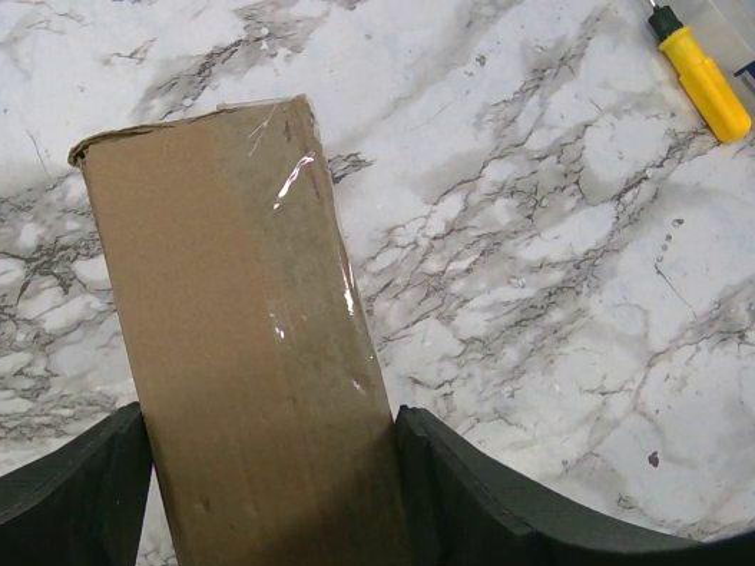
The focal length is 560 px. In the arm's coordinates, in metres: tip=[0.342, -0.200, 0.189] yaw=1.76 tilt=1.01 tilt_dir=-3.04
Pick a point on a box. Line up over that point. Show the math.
Box: at (247, 373)
Going straight down, the gripper lands at: (275, 422)
Offset right in the image ≈ -0.008 m
Offset up in the image ≈ 0.012 m
Image right, in the arm's axes = (cos(yaw), sin(yaw)) = (cos(1.76), sin(1.76)) = (-0.188, 0.982)
Image up, in the arm's axes = (-sin(yaw), cos(yaw)) = (-0.982, -0.188)
Move = offset right · image right + offset up · image up = -0.008 · (-0.188, 0.982) + 0.012 · (-0.982, -0.188) = (-0.010, -0.010) m
New position = tip + move = (0.342, -0.200) + (-0.010, -0.010) = (0.332, -0.210) m
Length of the move = √((-0.010)² + (-0.010)²) = 0.014 m
Already lined up (within 0.02 m)? 0.014 < 0.02, so yes
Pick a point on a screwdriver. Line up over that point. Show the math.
Screwdriver: at (701, 79)
Going straight down, the gripper lands at: (275, 422)
Offset right in the image ≈ 0.291 m
Offset up in the image ≈ 0.220 m
Image right, in the arm's axes = (cos(yaw), sin(yaw)) = (cos(1.76), sin(1.76)) = (-0.188, 0.982)
Image up, in the arm's axes = (-sin(yaw), cos(yaw)) = (-0.982, -0.188)
Move = offset right · image right + offset up · image up = 0.291 · (-0.188, 0.982) + 0.220 · (-0.982, -0.188) = (-0.271, 0.244) m
New position = tip + move = (0.342, -0.200) + (-0.271, 0.244) = (0.071, 0.044) m
Length of the move = √((-0.271)² + 0.244²) = 0.365 m
Already lined up (within 0.02 m)? 0.365 ≥ 0.02, so no
